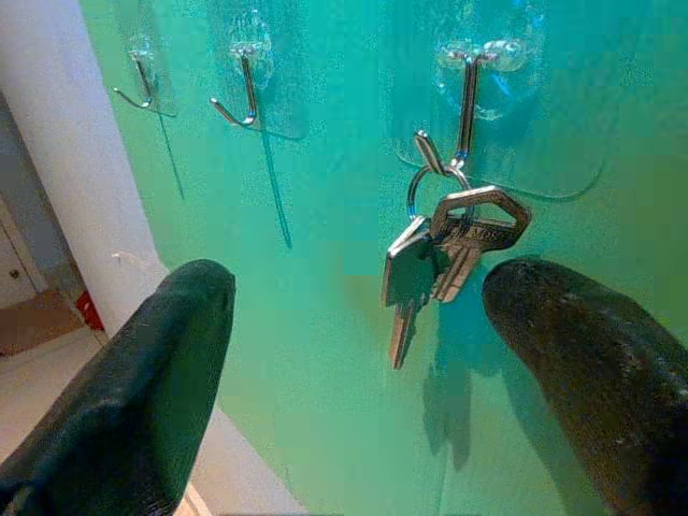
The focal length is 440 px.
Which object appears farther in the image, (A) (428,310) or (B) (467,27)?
(A) (428,310)

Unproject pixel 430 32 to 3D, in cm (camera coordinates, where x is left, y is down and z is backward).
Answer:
(-1.9, -4.8, -9.6)

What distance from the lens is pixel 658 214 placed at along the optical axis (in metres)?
0.08

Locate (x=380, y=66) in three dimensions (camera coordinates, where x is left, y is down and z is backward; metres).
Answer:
(-0.009, -0.047, -0.110)

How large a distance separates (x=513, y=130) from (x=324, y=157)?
0.215 ft

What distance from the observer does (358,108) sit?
121 mm

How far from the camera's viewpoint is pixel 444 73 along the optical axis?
0.10 m

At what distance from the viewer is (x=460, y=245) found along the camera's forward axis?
0.10m

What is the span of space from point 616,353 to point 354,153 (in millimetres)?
88

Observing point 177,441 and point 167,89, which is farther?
point 167,89

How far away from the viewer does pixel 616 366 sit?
64mm

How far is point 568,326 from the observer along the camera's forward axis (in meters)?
0.07

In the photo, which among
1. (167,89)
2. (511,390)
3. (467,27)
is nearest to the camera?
(467,27)

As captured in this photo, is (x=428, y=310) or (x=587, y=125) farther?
(x=428, y=310)

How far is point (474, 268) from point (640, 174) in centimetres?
4.2

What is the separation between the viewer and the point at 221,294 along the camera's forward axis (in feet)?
0.29

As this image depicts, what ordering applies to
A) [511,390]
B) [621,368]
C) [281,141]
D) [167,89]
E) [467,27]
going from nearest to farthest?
[621,368]
[467,27]
[511,390]
[281,141]
[167,89]

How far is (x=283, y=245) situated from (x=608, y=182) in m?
0.13

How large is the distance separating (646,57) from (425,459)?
14.6cm

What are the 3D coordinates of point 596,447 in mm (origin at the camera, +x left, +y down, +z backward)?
(-39, 30, -68)

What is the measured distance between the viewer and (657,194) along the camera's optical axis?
77 millimetres

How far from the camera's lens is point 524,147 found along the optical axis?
9.1cm

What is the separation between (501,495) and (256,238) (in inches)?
5.44
